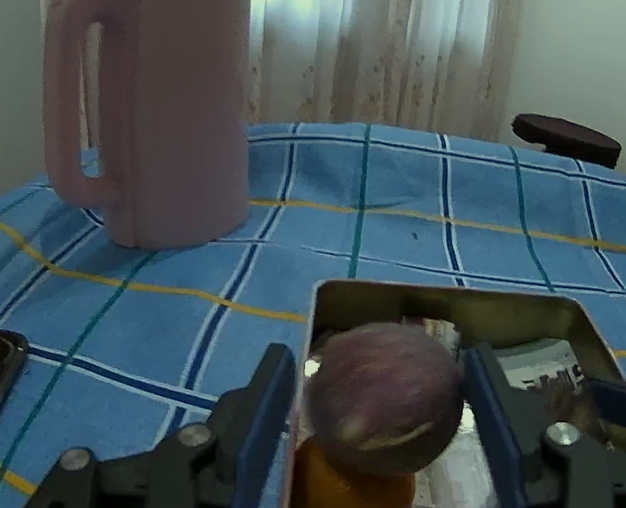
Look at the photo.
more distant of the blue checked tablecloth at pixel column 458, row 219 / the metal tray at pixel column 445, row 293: the blue checked tablecloth
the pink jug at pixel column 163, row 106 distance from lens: 27.2 centimetres
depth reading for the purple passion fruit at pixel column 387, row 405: 10.2 centimetres
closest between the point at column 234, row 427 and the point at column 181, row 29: the point at column 234, row 427
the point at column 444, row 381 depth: 10.5 centimetres
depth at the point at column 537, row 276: 30.1 centimetres
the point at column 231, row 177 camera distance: 33.6 centimetres
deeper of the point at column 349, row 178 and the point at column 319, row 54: the point at column 319, row 54
